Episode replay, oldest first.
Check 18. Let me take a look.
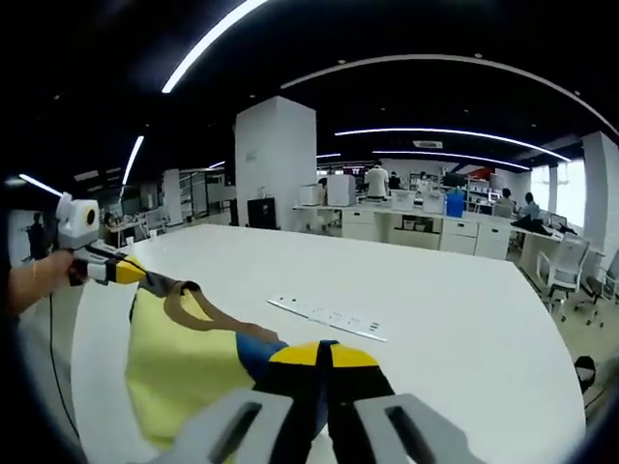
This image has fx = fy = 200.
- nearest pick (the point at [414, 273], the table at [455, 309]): table at [455, 309]
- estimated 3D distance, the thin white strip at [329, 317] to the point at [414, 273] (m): 0.34
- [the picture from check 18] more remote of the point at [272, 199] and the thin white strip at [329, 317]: point at [272, 199]
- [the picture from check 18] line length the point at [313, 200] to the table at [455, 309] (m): 2.48
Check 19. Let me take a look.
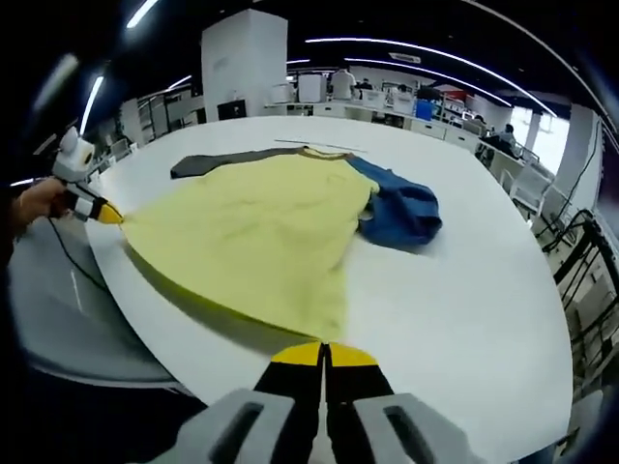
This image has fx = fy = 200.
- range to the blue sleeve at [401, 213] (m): 0.25
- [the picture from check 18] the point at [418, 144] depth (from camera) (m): 4.82
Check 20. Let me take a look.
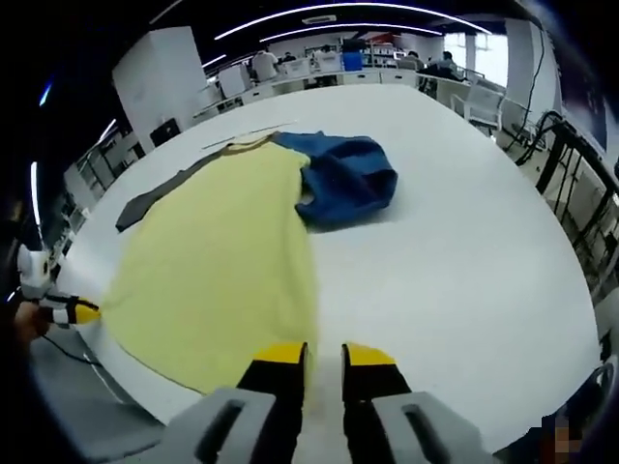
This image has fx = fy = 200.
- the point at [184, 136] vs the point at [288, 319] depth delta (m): 0.58
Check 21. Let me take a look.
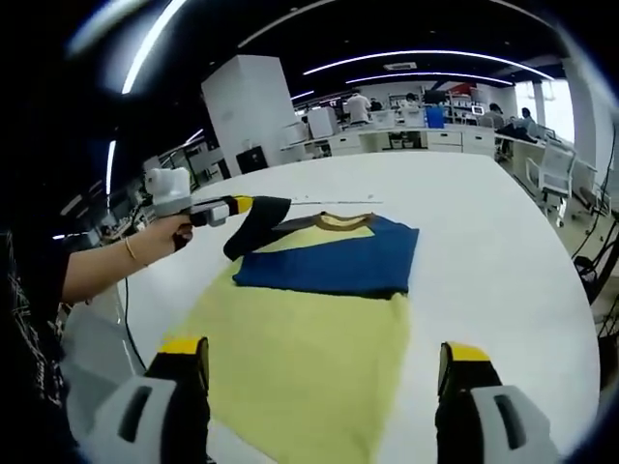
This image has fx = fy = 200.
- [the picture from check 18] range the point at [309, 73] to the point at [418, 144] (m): 4.08
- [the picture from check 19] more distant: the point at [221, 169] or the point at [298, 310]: point at [221, 169]
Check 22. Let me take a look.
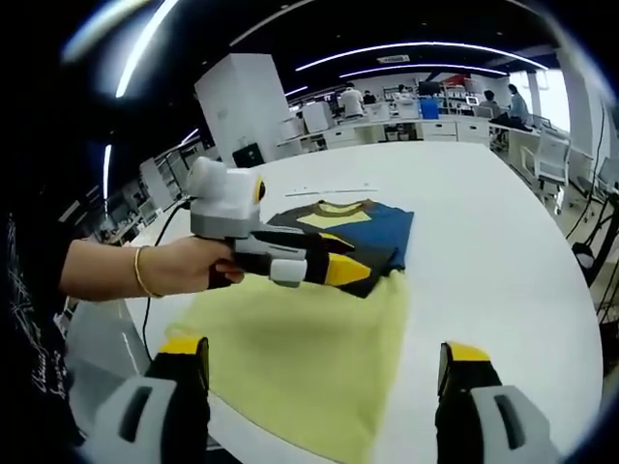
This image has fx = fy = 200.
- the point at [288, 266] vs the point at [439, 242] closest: point at [288, 266]
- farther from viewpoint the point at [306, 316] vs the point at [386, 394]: point at [306, 316]
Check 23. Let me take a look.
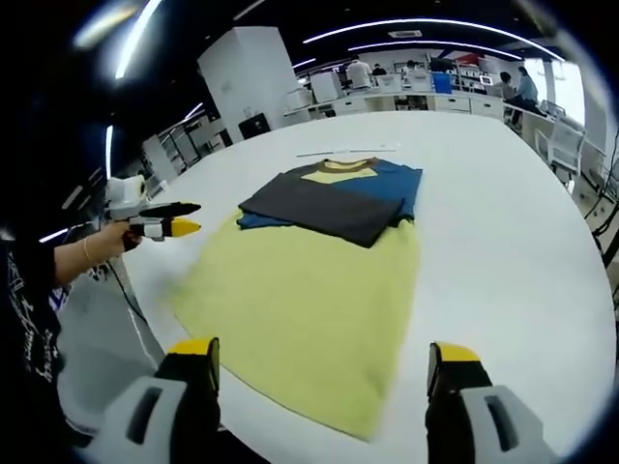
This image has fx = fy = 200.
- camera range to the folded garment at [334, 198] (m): 0.32
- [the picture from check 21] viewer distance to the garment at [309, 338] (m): 0.23
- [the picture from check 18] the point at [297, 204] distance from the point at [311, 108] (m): 1.98
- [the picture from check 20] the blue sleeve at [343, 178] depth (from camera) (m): 0.21
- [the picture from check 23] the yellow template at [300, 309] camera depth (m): 0.20
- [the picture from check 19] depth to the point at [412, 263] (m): 0.21
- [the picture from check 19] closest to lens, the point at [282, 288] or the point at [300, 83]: point at [282, 288]
